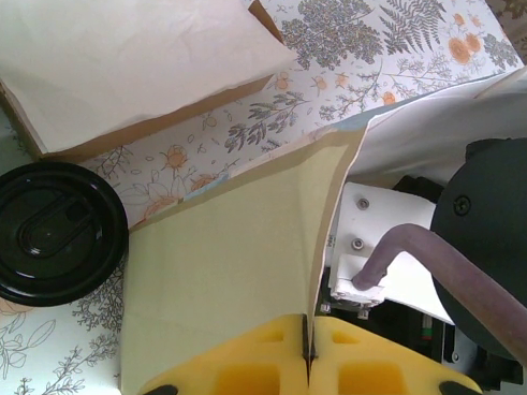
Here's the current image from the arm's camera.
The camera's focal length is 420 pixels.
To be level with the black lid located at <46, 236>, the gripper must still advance 6.2 inches.
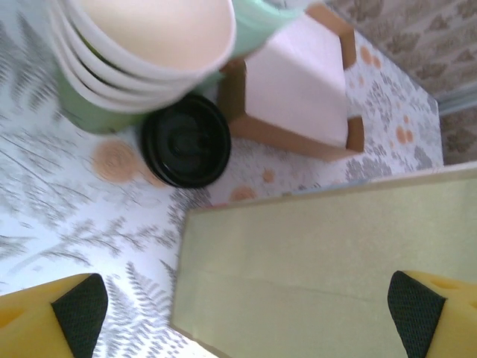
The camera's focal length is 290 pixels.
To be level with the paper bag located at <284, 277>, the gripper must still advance 2.7 inches.
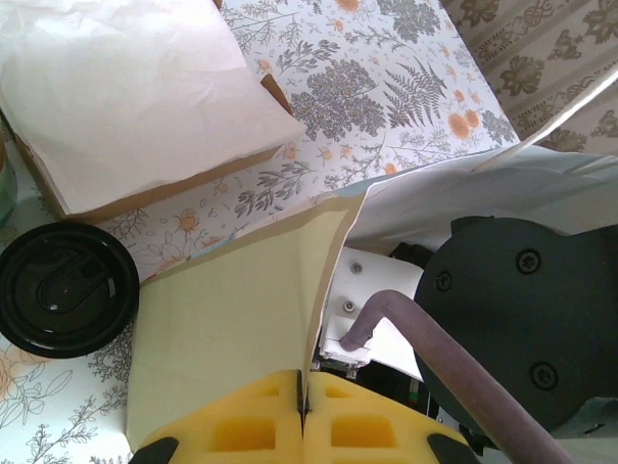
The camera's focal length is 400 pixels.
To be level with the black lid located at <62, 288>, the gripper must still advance 6.4 inches.
